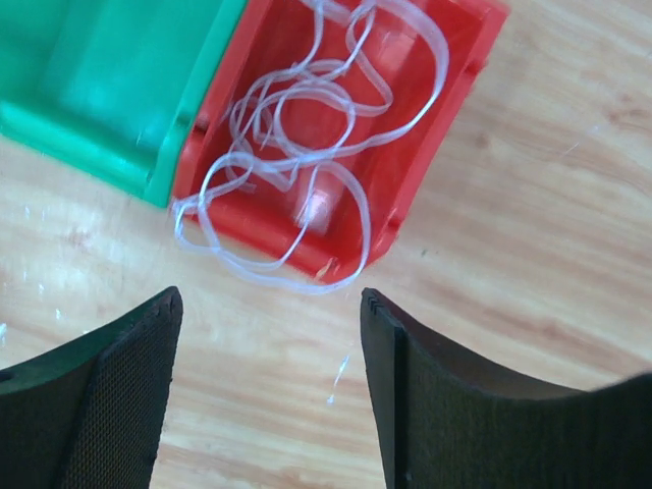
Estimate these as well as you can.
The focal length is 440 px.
Which is further off, pixel x=267, y=146 or pixel x=514, y=228?
pixel x=514, y=228
depth of pixel x=268, y=42 relative to pixel x=424, y=345, how much more
Measure in millimeters.
177 millimeters
How far into the scene is pixel x=154, y=419, counting from the camera (millimeters)?
112 millimeters
